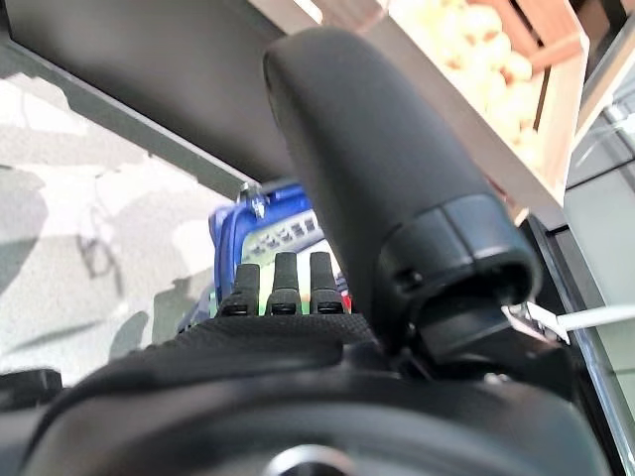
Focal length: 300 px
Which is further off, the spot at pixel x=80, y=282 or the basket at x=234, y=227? The spot at pixel x=80, y=282
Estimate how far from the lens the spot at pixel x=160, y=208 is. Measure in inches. 21.9 inches
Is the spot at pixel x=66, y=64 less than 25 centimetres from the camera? No
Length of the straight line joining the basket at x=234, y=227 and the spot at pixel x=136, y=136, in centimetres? 45.5 centimetres
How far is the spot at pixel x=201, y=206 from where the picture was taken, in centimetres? 60.9 centimetres
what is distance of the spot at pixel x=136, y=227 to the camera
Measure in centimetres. 52.0 centimetres
